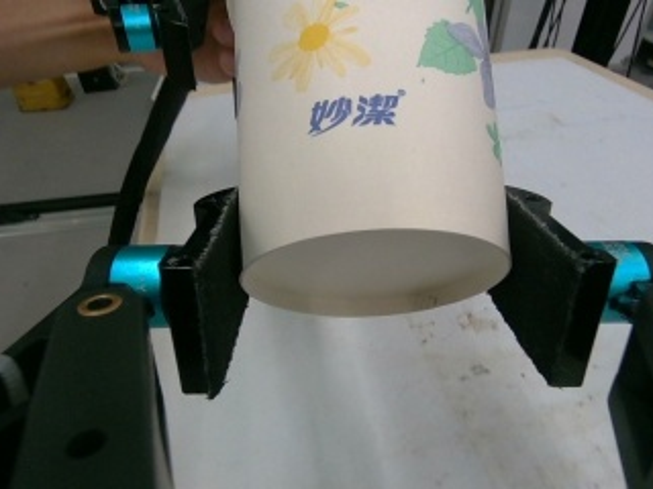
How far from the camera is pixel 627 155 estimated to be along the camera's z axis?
379 millimetres

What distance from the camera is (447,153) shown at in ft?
0.23

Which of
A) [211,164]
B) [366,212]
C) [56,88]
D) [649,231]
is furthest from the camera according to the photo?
[56,88]

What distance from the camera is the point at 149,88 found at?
7.146 ft

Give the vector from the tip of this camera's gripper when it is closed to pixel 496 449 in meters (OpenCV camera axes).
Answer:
(0.063, 0.082, 0.077)

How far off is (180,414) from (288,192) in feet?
0.57

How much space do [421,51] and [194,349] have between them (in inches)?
2.49

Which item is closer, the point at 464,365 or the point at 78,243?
the point at 464,365

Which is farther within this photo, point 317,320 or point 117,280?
point 317,320

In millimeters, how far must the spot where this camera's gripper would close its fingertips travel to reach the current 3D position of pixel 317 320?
142

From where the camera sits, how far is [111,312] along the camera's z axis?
6.7 centimetres

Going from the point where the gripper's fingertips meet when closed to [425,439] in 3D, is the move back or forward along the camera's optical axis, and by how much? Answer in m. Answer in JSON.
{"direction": "forward", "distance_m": 0.082}

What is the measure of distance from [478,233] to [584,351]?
0.03 meters

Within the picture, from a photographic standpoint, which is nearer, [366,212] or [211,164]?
[366,212]

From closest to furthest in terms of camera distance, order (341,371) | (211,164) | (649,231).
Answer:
(341,371)
(649,231)
(211,164)

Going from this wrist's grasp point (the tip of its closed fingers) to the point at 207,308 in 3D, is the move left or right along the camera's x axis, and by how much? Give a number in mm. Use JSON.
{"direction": "left", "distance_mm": 30}

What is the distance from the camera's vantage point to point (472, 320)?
245 mm

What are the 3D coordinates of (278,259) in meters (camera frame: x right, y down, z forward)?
(-0.009, 0.003, 0.079)

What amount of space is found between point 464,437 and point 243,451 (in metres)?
0.10

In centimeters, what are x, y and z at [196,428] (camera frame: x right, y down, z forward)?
(-5.9, 8.4, 20.3)

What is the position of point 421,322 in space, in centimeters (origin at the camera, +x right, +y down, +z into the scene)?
(5.3, 4.3, 24.5)

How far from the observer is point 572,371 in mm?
80

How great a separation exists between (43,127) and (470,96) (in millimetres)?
2225

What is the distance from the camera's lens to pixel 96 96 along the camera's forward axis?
2124 mm

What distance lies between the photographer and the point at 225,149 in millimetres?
406

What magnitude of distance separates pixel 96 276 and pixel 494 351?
20.3cm

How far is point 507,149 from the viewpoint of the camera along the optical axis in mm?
393
